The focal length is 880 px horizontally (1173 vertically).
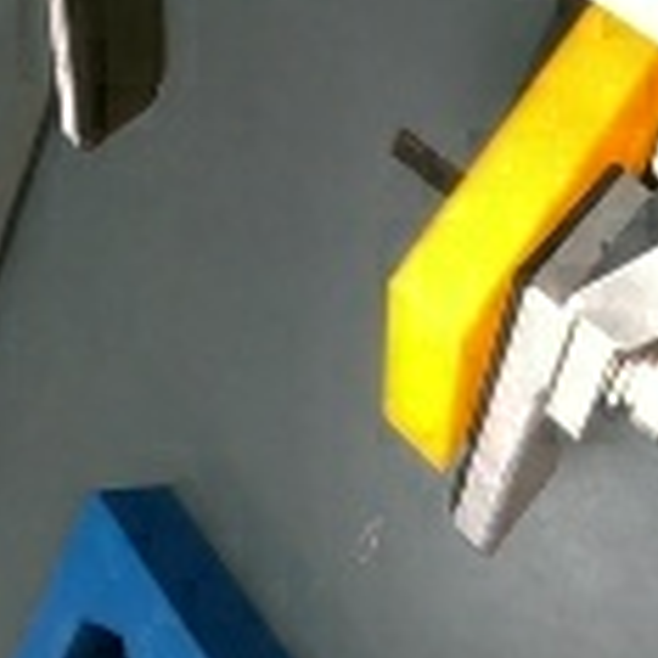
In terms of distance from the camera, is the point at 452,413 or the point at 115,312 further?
the point at 115,312

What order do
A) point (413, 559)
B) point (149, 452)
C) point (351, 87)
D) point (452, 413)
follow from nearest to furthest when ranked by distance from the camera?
point (452, 413) → point (413, 559) → point (351, 87) → point (149, 452)

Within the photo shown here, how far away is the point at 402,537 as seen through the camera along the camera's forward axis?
0.345m

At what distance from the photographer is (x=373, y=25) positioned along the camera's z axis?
365mm

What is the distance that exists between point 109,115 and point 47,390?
11.37 inches

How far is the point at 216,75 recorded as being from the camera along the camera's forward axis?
0.400 m

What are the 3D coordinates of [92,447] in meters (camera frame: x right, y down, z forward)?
(-0.116, 0.043, 0.421)

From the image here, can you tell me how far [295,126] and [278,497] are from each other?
0.385 ft

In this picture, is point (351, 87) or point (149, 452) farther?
point (149, 452)

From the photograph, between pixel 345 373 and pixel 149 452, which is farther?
pixel 149 452

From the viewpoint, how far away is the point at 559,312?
11.0cm

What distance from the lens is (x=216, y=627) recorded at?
343 mm

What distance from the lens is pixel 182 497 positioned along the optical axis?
395mm

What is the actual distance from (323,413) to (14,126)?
0.652ft

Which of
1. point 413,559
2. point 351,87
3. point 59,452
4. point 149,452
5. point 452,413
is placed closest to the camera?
point 452,413

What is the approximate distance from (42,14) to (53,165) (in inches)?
2.17

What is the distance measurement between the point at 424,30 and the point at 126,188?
5.99 inches

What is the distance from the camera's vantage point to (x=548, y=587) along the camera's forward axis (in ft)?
1.046

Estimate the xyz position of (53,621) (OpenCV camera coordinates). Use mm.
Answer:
(-118, 94, 361)

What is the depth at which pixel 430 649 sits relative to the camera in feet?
1.106

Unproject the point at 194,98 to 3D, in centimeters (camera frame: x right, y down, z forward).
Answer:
(-6.2, -7.8, 40.5)

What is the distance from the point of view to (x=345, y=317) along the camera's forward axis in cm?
36.3

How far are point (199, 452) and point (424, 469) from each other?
106mm
